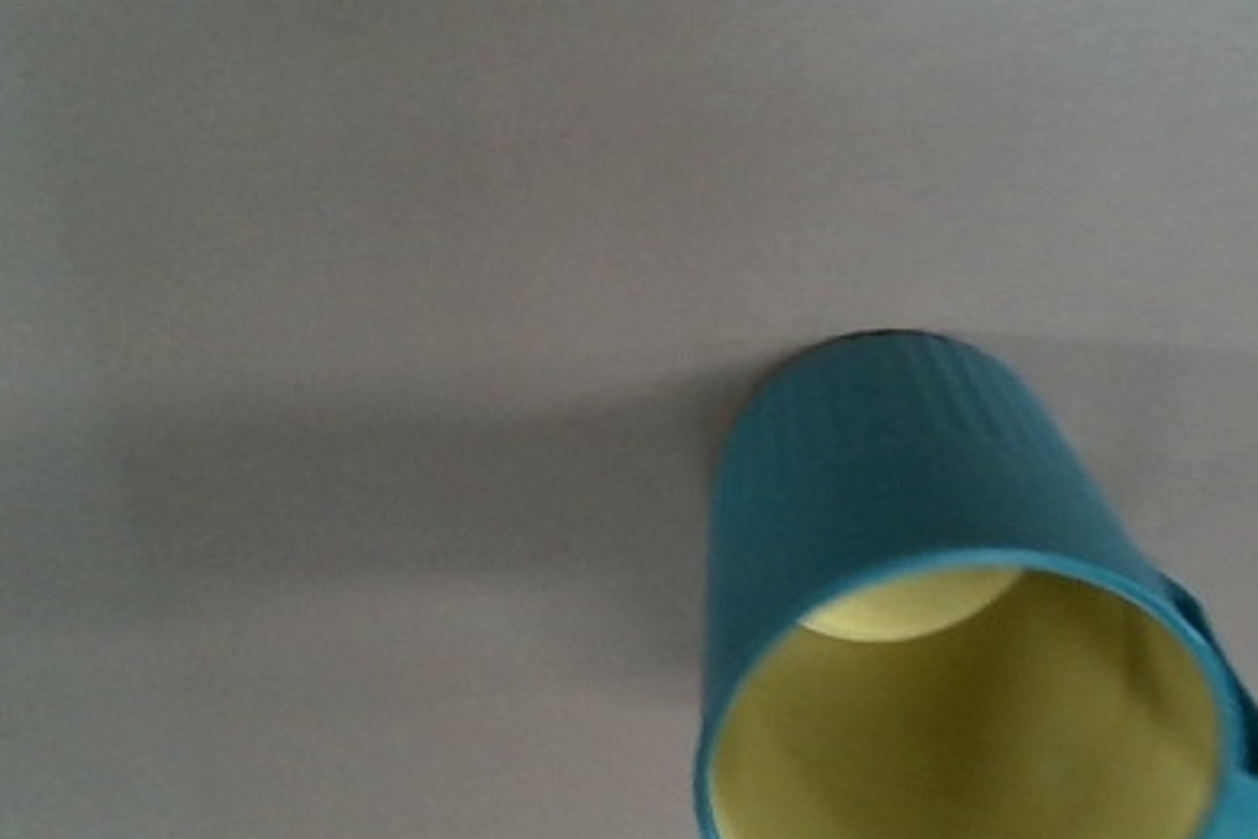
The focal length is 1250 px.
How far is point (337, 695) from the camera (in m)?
0.285
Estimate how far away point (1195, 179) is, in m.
0.237
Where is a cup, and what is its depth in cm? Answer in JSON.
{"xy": [982, 727], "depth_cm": 25.0}
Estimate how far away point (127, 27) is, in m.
0.218
